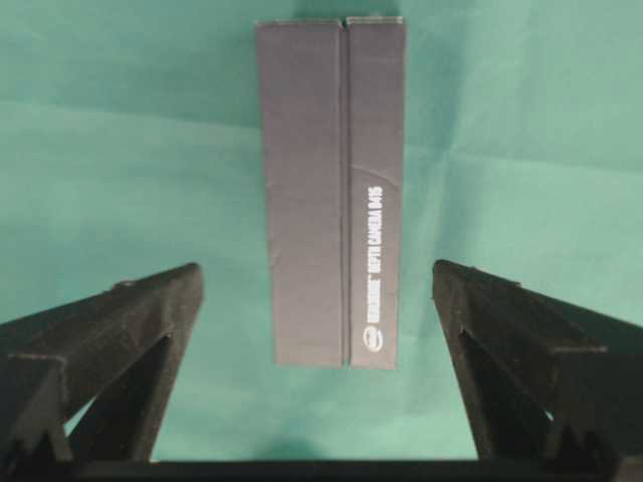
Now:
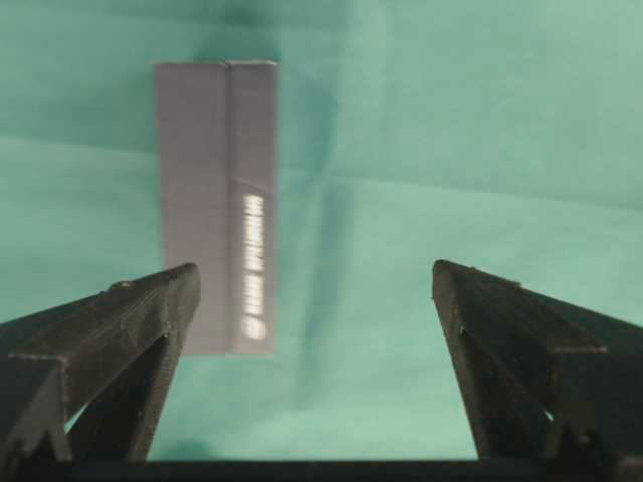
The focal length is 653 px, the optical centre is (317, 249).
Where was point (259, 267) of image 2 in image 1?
[379, 270]
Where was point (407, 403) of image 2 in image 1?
hidden
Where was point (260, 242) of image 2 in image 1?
[379, 240]
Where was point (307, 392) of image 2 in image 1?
[421, 396]
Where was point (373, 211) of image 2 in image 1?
[506, 194]
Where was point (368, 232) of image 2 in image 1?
[499, 219]
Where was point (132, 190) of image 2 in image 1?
[228, 169]
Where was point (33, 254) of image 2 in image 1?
[124, 239]
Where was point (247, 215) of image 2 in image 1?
[366, 209]
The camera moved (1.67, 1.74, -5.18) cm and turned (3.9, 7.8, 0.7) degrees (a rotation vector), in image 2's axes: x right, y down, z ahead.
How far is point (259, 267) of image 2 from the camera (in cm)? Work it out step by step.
Match in image 1: (379, 270)
Lens distortion: small
Without the rotation = (379, 270) rotated by (-3.9, -7.8, -0.7) degrees = (290, 314)
Parallax in y = 314 − 267 = 47 px
Pixels from centre = 314 − 249 = 65 px
Depth = (focal length × move down − pixels from centre × move ahead) / parallax = (653 × 1.74 − 65 × (-5.18)) / 47 = (1136.22 − (-336.7)) / 47 = 1472.92 / 47 = 31.3 cm
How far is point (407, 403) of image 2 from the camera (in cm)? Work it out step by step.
Match in image 1: hidden, so can't triangulate
Estimated depth ≈ 44.0 cm
